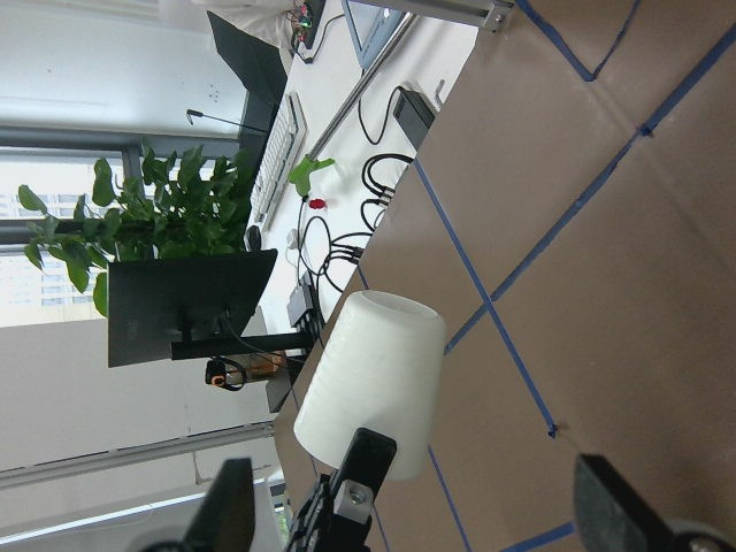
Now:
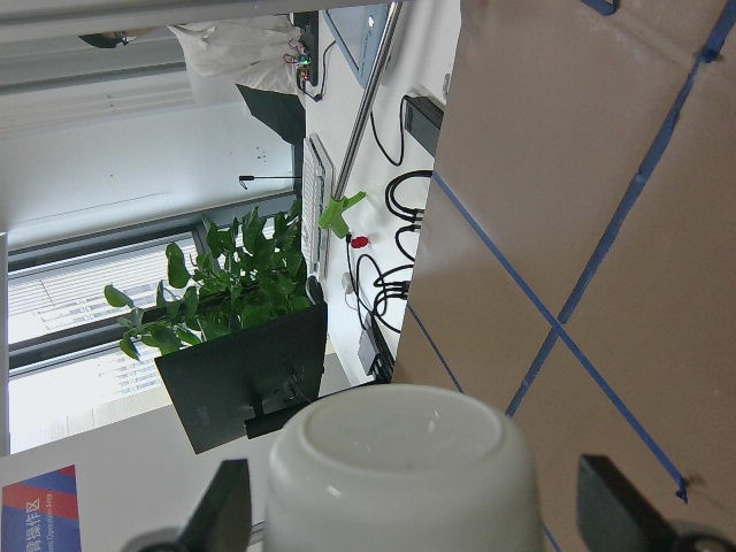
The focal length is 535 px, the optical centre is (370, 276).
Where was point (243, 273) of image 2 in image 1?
[172, 207]
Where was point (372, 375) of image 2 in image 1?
[296, 328]
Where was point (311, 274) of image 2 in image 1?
[254, 223]
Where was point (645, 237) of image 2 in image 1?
[571, 246]
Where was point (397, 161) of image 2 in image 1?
[374, 140]
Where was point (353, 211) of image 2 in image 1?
[318, 174]
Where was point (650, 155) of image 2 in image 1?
[590, 189]
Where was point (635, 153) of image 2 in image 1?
[580, 185]
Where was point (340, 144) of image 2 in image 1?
[321, 110]
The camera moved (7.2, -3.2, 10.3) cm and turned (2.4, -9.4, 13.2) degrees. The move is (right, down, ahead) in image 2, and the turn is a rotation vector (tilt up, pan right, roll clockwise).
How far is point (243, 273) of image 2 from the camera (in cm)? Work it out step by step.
Match in image 1: (172, 207)
Lens distortion: small
With the camera's turn undone = (172, 207) rotated by (-2.4, 9.4, -13.2) degrees = (259, 267)
Disparity in x = 259 - 243 = 16 px
Pixels from centre = 259 - 370 = -111 px
Depth = (focal length · move right - pixels from centre · move ahead) / disparity = (535 · 7.2 - (-111) · 10.3) / 16 = (3852 - (-1143.3)) / 16 = 4995.3 / 16 = 312.2 cm
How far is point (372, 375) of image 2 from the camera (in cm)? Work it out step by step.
Match in image 1: (296, 328)
Lens distortion: small
With the camera's turn undone = (296, 328) rotated by (-2.4, 9.4, -13.2) degrees = (400, 356)
Disparity in x = 400 - 372 = 28 px
Pixels from centre = 400 - 370 = 30 px
Depth = (focal length · move right - pixels from centre · move ahead) / disparity = (535 · 7.2 - 30 · 10.3) / 28 = (3852 - 309) / 28 = 3543 / 28 = 126.5 cm
